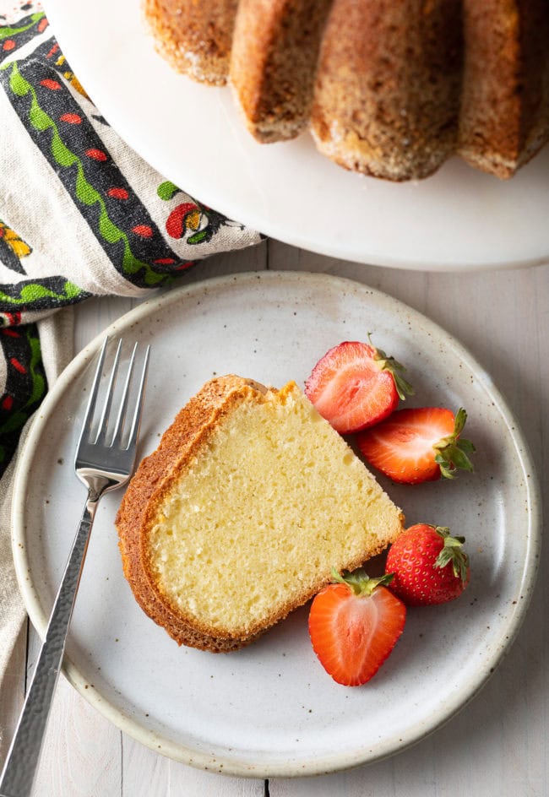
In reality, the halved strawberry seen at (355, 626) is 1.4 inches wide.
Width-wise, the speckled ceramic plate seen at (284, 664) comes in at 8.4 inches.
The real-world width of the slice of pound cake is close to 3.6 inches.
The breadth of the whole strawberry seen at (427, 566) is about 1.3 inches.
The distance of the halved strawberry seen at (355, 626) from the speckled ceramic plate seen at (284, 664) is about 1.5 inches.
